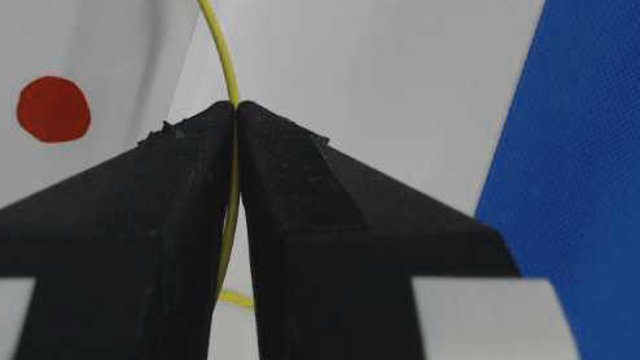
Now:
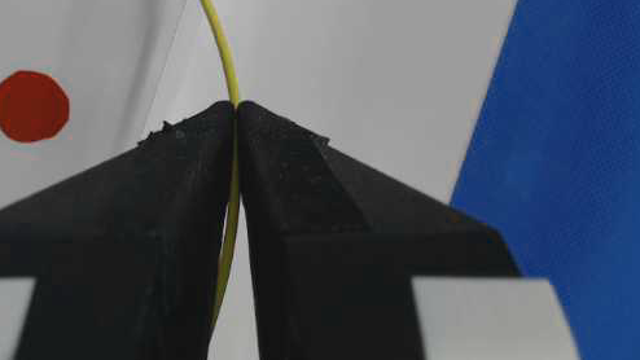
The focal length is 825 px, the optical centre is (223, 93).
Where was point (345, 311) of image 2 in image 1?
on the gripper
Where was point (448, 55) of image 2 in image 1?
out of view
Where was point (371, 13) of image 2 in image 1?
out of view
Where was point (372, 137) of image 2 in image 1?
out of view
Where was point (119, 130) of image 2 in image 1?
out of view
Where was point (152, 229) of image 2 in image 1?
on the gripper
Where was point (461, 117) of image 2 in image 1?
out of view
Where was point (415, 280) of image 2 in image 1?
on the gripper
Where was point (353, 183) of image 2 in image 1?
on the gripper
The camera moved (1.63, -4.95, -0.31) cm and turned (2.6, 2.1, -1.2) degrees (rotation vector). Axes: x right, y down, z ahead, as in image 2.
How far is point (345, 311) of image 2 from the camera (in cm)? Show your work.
Same point in image 1: it moves with the camera, so can't triangulate
Depth by eye ~ 6.9 cm
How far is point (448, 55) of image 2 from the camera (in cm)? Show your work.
Same point in image 1: out of view, so can't triangulate
Depth by eye ~ 22.9 cm
